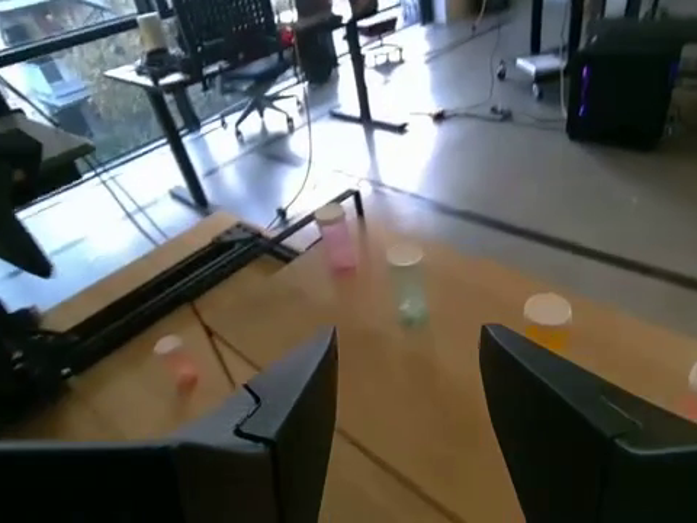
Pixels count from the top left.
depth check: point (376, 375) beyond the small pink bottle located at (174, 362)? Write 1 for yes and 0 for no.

0

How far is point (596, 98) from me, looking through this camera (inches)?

94.9 inches

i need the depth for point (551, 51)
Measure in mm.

3394 millimeters

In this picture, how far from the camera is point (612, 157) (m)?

2.394 meters

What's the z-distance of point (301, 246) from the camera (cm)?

75.8 centimeters

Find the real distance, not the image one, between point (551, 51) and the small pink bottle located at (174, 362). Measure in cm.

371.0 centimeters

